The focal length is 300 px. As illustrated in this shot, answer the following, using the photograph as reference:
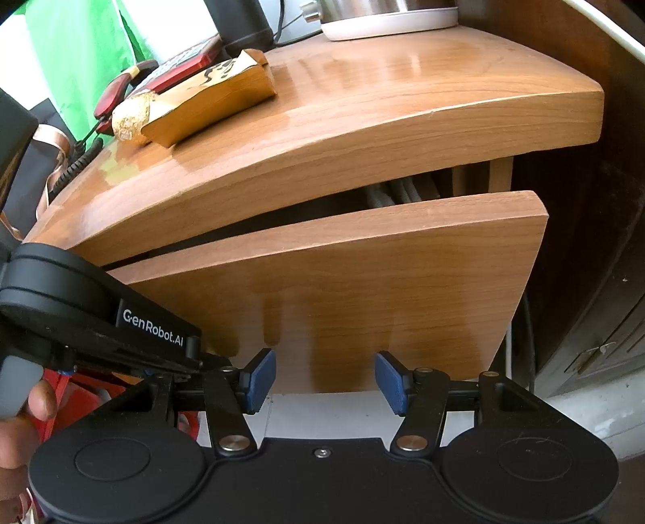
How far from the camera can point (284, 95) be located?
116 millimetres

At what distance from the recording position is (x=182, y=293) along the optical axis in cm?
12.3

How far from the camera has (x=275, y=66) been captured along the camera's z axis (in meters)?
0.189

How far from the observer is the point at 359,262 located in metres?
0.103

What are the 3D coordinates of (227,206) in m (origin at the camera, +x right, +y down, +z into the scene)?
(-0.037, -0.028, 0.106)

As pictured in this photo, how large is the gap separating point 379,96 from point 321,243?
0.056m

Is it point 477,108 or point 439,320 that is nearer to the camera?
point 477,108

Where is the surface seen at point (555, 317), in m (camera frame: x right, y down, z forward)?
(0.189, 0.028, 0.195)

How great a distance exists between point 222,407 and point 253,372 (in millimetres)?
28

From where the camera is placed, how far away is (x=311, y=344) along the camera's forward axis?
0.148 m

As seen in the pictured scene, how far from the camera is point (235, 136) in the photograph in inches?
4.03

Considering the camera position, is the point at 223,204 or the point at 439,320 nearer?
the point at 223,204

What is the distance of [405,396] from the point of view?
0.089 metres

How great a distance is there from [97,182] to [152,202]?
0.365 ft

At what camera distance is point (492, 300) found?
0.115m

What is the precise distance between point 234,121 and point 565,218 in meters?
0.210

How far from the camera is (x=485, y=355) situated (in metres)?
0.142

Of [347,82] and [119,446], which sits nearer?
[119,446]

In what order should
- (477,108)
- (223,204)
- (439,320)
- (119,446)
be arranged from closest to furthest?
(119,446) → (477,108) → (223,204) → (439,320)

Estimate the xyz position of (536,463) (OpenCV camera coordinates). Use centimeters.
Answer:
(4.2, 3.6, 4.1)

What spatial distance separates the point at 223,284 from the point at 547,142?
0.467ft

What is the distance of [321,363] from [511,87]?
16.1 centimetres

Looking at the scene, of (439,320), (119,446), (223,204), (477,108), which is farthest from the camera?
(439,320)
